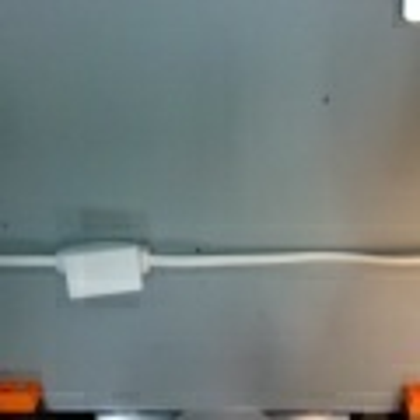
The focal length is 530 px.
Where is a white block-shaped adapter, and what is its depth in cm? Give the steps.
Pixel: (99, 271)
Edge pixels: (57, 269), (148, 269)
Size in the image = 148 − 57 = 91 px
Real size ≈ 5.6 cm
Depth = focal length × real size / size in the image = 530 × 5.6 / 91 = 32.6 cm
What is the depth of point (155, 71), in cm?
30.6
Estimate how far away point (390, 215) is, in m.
0.339
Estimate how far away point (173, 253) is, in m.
0.347
